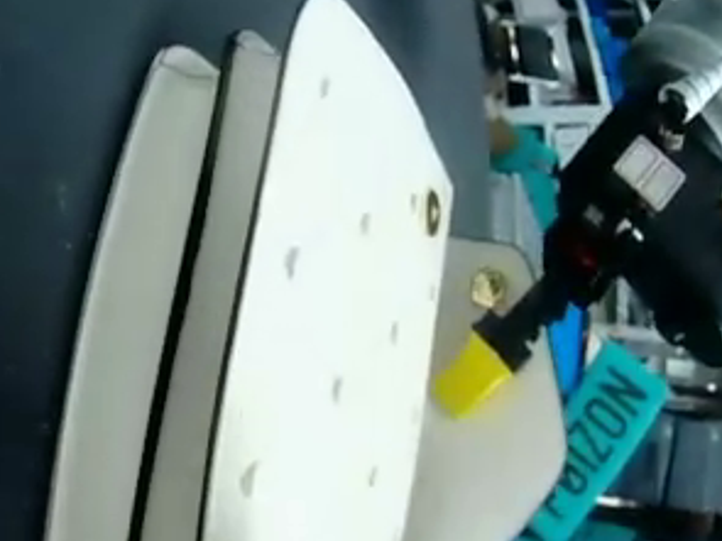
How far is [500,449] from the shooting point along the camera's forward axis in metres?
0.22

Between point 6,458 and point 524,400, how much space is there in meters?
0.21

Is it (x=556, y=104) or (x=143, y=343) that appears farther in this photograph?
(x=556, y=104)

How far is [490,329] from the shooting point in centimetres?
22.1

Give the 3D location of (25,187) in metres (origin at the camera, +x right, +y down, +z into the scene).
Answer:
(-0.079, -0.025, 0.107)

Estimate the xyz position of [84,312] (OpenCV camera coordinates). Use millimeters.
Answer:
(-71, 9, 120)

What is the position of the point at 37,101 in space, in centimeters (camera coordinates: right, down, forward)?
(-7.8, -4.8, 11.1)

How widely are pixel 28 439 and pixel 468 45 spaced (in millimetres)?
637

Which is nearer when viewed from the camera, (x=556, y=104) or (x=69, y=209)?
(x=69, y=209)

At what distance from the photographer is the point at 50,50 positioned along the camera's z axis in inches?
4.47

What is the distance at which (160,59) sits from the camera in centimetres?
14.8

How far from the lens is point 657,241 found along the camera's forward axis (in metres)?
0.20

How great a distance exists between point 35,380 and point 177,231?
58 millimetres

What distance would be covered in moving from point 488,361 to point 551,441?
0.159 feet

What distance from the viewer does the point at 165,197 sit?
0.14 m

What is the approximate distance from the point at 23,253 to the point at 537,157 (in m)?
2.43

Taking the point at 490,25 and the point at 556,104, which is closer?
the point at 490,25

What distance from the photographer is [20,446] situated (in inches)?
3.93

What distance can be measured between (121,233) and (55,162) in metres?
0.03

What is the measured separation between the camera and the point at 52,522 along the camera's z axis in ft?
0.33

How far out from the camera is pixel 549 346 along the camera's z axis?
230 millimetres

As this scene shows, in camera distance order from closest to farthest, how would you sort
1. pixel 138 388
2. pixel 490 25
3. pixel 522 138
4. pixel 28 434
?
pixel 28 434 → pixel 138 388 → pixel 490 25 → pixel 522 138

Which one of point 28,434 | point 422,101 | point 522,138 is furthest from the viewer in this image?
point 522,138
